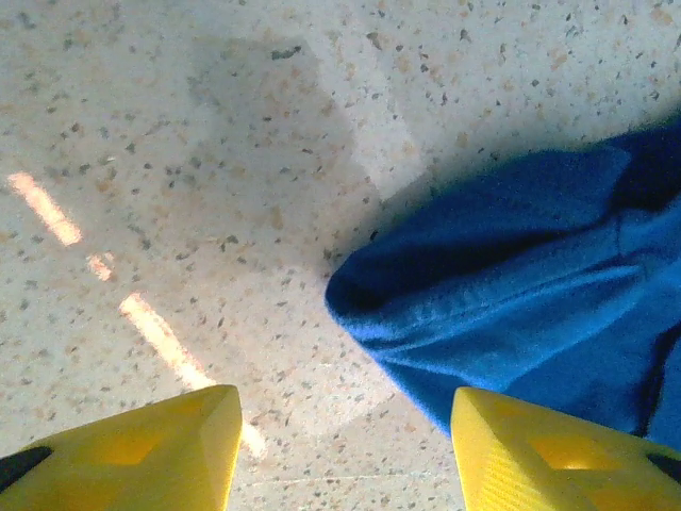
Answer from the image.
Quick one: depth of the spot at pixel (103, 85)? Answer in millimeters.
The camera is 103 mm from the spot at pixel (103, 85).

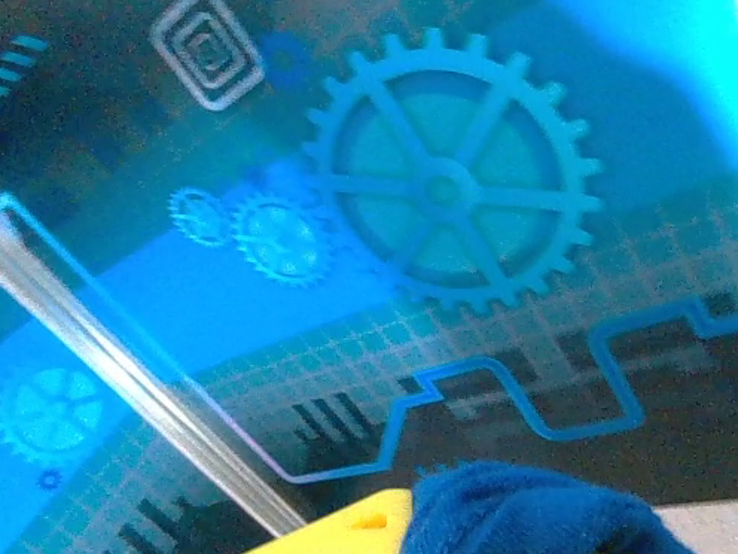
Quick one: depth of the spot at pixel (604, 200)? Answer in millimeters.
The camera is 494 mm from the spot at pixel (604, 200).

